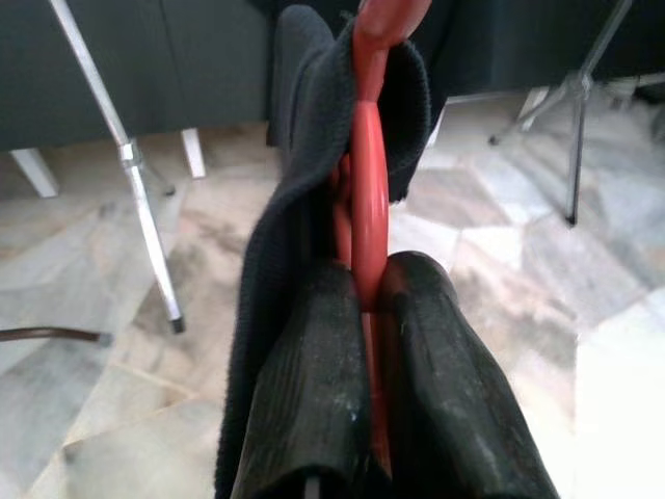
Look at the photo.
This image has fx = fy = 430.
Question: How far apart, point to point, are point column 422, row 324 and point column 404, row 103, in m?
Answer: about 0.053m

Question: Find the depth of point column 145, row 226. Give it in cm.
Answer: about 82.7cm

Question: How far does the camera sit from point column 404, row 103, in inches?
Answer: about 3.7in

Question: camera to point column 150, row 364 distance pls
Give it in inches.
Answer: about 33.5in

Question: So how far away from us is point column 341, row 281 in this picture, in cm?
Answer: about 7.7cm

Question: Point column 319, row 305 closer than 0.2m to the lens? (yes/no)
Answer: yes

